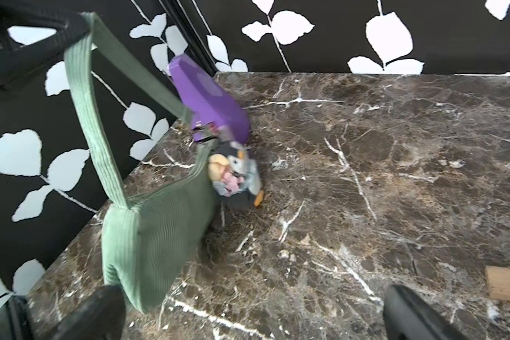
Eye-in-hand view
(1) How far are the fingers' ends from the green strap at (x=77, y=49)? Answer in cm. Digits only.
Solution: 21.9
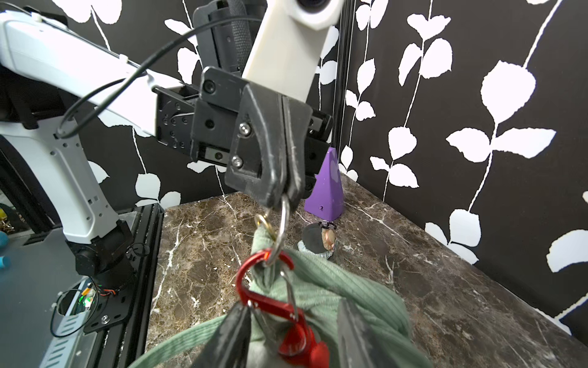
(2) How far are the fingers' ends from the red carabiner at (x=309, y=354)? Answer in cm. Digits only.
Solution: 1.9
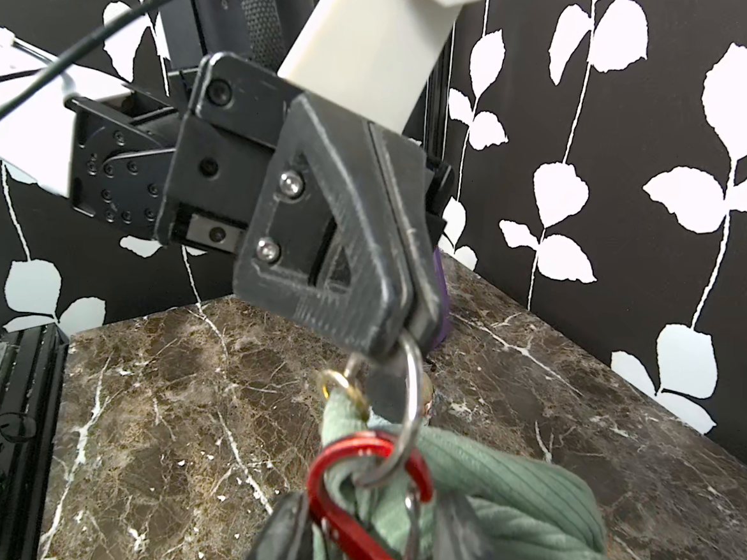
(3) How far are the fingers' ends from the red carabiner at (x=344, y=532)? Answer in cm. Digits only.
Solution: 1.6
